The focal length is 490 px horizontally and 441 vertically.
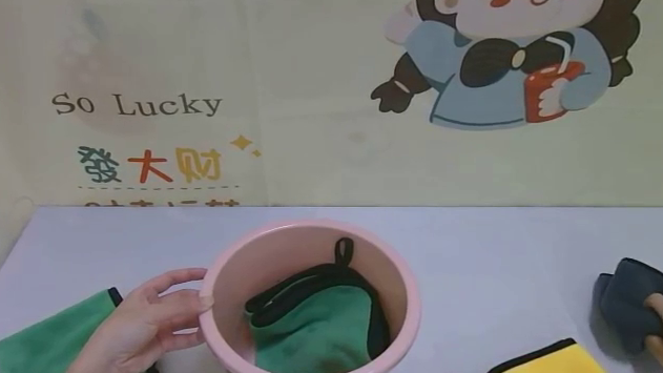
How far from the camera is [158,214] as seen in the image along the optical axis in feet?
2.341

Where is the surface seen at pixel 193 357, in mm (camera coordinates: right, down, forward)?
(-156, 216, 526)

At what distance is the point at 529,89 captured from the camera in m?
0.594

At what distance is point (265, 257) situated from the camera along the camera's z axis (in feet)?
1.578

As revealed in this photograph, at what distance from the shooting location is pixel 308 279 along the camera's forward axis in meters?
0.521

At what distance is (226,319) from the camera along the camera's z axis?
48.0cm

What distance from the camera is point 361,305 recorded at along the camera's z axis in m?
0.491

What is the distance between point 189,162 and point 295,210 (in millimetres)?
173

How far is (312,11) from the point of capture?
0.519 meters

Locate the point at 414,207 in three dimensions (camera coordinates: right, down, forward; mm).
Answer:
(123, 36, 741)

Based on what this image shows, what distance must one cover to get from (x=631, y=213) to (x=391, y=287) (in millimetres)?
450

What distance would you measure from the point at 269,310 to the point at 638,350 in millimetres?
390

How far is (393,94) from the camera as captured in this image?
598mm

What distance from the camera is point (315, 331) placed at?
500 mm

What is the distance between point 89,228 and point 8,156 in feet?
0.497

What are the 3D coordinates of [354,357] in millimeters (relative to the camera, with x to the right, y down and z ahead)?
(21, 178, 445)
